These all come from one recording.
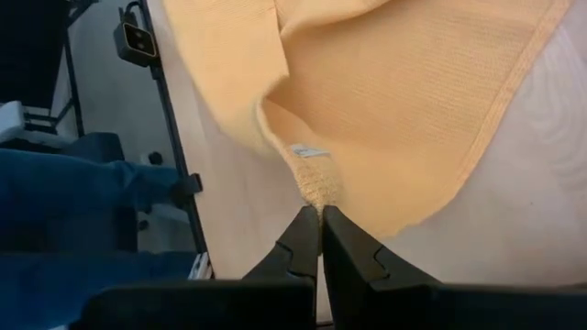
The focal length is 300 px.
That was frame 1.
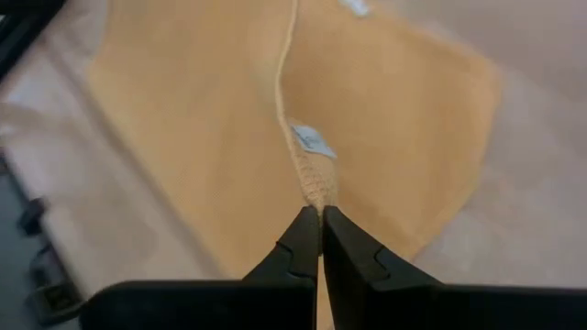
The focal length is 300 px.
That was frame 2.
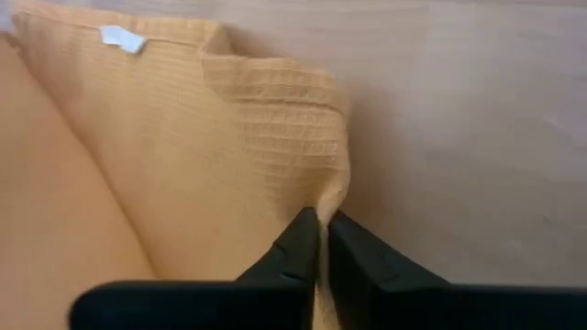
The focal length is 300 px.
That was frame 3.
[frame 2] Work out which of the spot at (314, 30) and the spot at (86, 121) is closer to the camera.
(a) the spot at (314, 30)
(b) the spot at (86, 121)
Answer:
(a) the spot at (314, 30)
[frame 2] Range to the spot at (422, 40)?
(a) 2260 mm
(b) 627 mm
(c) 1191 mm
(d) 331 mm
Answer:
(d) 331 mm
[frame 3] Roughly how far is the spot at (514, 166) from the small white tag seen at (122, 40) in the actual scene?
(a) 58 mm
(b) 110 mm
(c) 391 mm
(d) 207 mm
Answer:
(d) 207 mm
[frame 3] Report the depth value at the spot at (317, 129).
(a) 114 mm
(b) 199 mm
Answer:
(a) 114 mm
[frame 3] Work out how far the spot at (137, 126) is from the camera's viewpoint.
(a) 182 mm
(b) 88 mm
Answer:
(a) 182 mm
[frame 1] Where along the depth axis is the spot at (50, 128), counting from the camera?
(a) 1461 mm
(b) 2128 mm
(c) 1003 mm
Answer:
(b) 2128 mm
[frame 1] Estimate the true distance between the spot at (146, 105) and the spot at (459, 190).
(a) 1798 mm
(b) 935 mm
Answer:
(a) 1798 mm
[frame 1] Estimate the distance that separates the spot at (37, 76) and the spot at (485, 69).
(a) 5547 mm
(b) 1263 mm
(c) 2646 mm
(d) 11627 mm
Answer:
(c) 2646 mm
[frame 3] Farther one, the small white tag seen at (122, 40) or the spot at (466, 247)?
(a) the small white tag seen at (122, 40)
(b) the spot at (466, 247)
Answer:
(a) the small white tag seen at (122, 40)
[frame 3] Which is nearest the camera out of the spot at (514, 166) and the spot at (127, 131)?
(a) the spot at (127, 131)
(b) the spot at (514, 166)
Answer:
(b) the spot at (514, 166)
